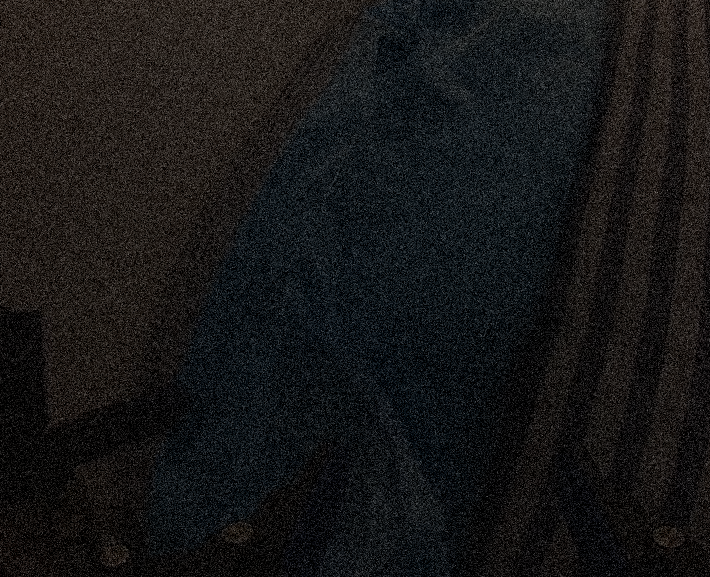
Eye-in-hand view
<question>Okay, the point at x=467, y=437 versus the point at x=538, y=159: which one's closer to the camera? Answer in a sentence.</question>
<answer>The point at x=467, y=437 is nearer.</answer>
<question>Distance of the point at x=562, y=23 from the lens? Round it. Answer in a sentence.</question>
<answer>It's about 20 centimetres away.</answer>
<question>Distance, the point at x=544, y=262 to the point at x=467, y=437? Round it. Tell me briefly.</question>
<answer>About 7 centimetres.</answer>
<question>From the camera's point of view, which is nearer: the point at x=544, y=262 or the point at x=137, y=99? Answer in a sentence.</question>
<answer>It's the point at x=544, y=262.</answer>
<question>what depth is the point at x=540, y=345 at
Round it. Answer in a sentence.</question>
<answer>The point at x=540, y=345 sits about 15 centimetres away.</answer>
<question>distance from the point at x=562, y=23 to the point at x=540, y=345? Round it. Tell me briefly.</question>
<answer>Around 19 centimetres.</answer>
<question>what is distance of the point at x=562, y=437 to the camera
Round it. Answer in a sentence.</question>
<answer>It's roughly 13 centimetres from the lens.</answer>
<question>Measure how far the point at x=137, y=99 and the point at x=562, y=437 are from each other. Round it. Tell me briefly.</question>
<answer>Around 62 centimetres, point to point.</answer>
